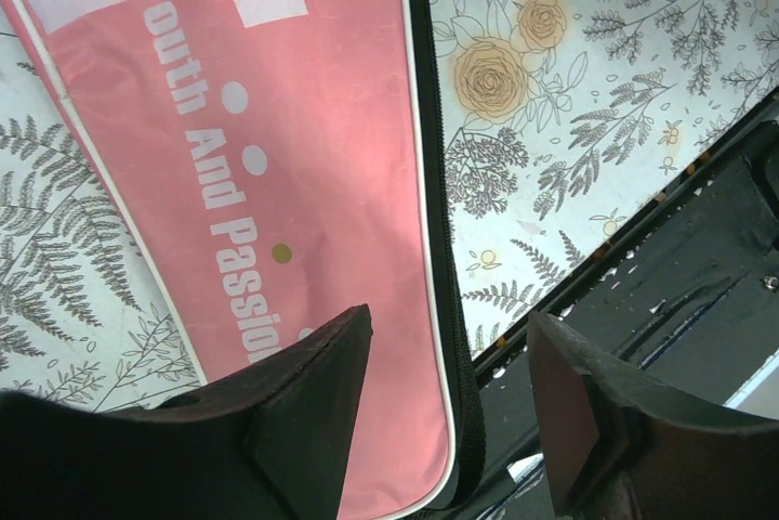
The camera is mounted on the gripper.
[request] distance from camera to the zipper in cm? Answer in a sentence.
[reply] From the viewpoint of this photo, the zipper is 23.2 centimetres away.
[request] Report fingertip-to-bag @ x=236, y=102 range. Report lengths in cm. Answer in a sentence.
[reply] The bag sits 12.9 centimetres from the gripper's fingertips.
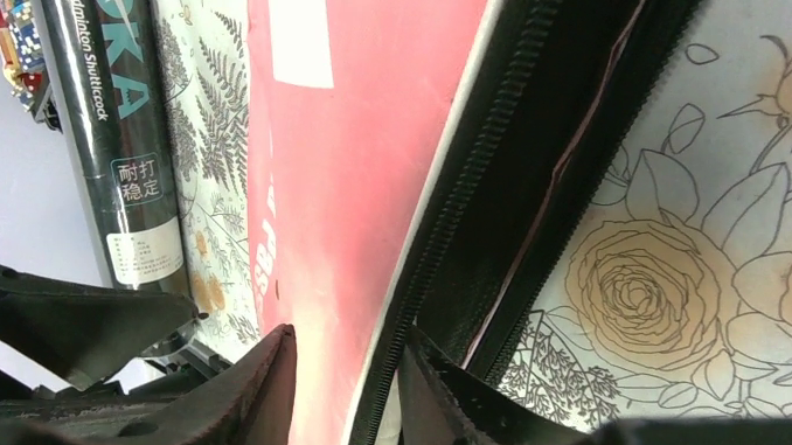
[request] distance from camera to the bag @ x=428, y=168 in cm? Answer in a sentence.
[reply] From the viewpoint of this photo, the bag @ x=428, y=168 is 11.0 centimetres away.
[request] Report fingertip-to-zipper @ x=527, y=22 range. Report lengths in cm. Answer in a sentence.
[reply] The zipper @ x=527, y=22 sits 9.3 centimetres from the gripper's fingertips.
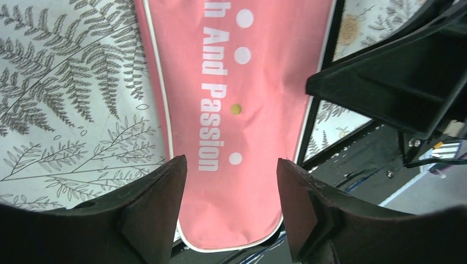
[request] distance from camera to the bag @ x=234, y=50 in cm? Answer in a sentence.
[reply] From the viewpoint of this photo, the bag is 17.2 centimetres away.
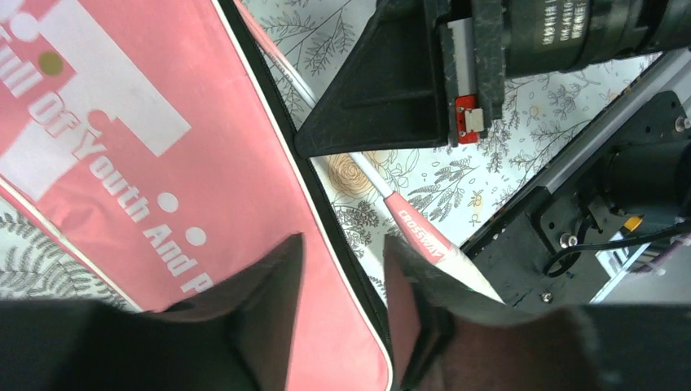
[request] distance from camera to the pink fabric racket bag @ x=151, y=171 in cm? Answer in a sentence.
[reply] From the viewpoint of this photo, the pink fabric racket bag is 19.0 centimetres away.
